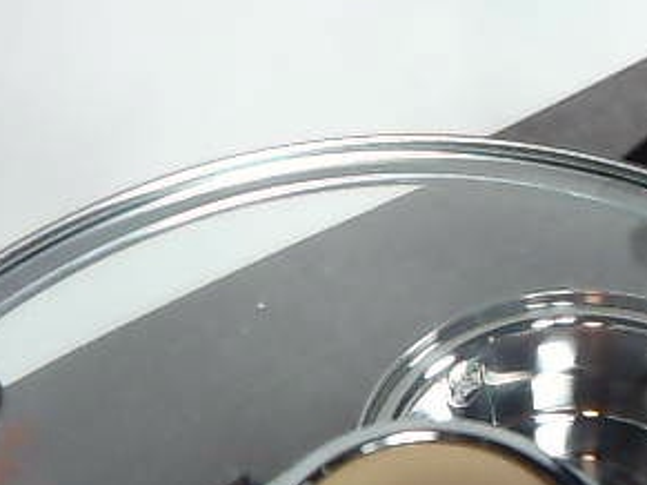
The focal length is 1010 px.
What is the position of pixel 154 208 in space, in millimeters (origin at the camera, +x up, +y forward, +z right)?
(6, 199, -32)

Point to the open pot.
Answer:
[614, 439]

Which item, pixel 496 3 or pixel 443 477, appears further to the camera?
pixel 496 3

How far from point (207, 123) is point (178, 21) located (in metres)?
0.081

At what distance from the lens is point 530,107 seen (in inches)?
37.20

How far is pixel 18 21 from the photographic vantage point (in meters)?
0.677

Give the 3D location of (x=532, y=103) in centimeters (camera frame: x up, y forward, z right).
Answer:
(13.1, 94.3, 19.6)

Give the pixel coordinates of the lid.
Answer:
(150, 372)

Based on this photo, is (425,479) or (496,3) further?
(496,3)

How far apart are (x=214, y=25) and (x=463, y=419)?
411mm

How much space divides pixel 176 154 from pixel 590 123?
39.1 cm

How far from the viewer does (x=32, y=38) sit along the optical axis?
2.245 feet

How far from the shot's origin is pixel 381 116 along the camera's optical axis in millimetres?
855

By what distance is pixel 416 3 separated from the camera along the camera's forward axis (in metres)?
0.815

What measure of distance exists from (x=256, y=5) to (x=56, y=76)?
149 mm

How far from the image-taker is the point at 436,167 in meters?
0.202

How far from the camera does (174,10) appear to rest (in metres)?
0.721

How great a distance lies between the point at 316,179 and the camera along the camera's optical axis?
203 mm
